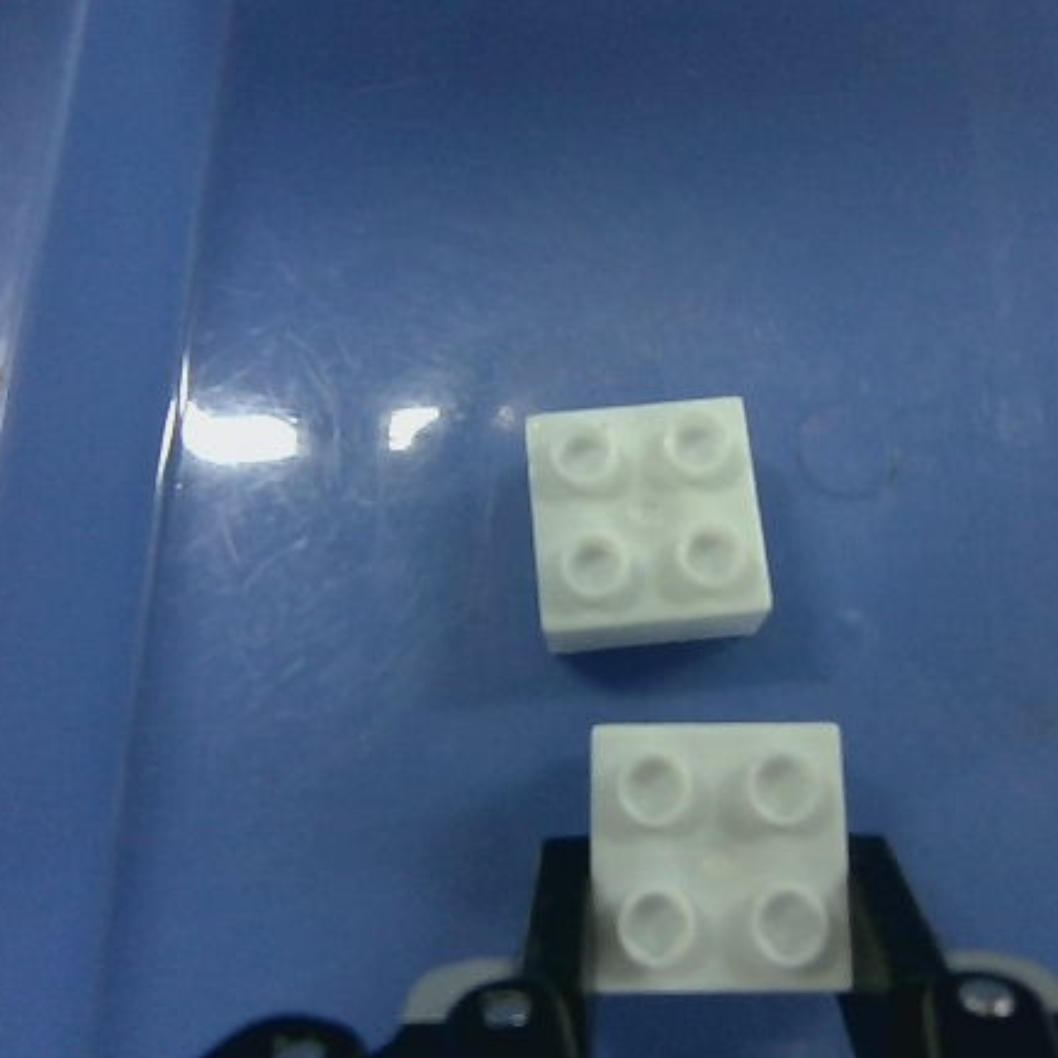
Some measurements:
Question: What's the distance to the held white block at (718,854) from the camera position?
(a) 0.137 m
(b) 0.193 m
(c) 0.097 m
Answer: (a)

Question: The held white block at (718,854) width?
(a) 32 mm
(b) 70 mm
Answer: (a)

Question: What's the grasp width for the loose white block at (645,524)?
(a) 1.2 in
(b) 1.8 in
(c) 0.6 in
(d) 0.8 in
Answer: (a)

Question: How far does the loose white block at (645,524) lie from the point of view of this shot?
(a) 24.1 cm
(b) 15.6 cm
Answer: (b)

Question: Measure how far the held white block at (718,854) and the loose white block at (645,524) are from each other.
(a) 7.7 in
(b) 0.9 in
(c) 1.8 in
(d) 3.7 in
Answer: (c)

